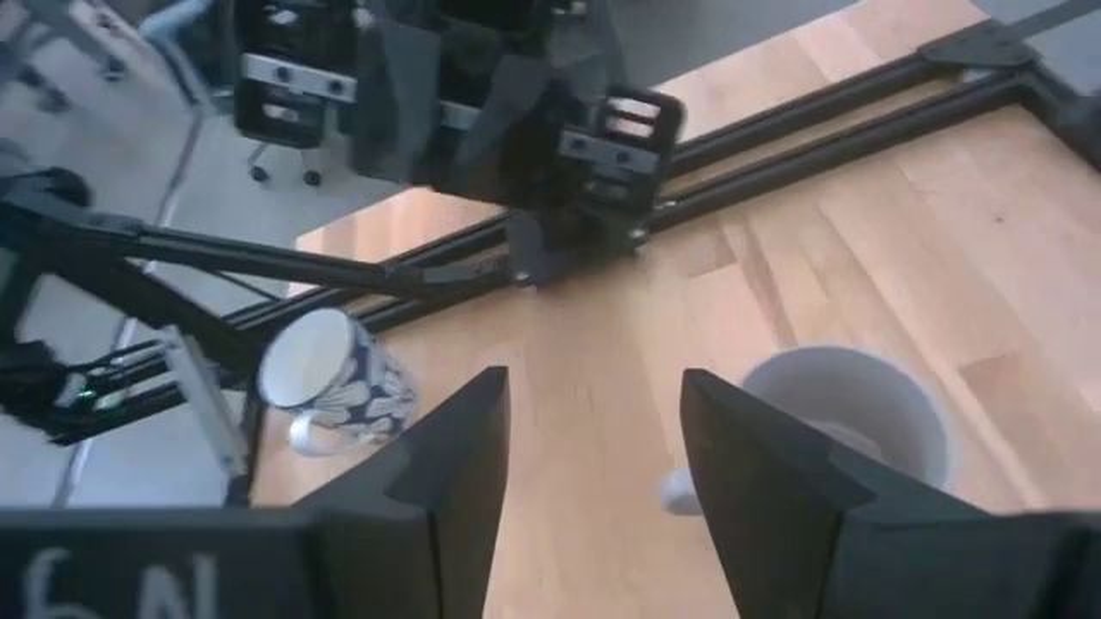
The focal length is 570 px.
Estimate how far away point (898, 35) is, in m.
0.504
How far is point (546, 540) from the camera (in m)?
0.391
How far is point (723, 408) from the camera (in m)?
0.091
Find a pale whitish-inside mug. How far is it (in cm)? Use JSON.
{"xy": [835, 386], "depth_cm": 32.8}
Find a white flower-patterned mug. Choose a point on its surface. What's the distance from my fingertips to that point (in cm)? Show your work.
Where the fingertips would meet: pixel (602, 403), depth ≈ 10.9 cm
White flower-patterned mug: pixel (331, 379), depth ≈ 40.0 cm
Ahead = object depth - fingertip depth = 40.0 - 10.9 = 29.1 cm
Right of the fingertips ≈ -16.4 cm
Down from the fingertips ≈ 3.2 cm
Total distance = √(ahead² + right² + down²) = √(29.1² + (-16.4)² + 3.2²) = 33.6 cm
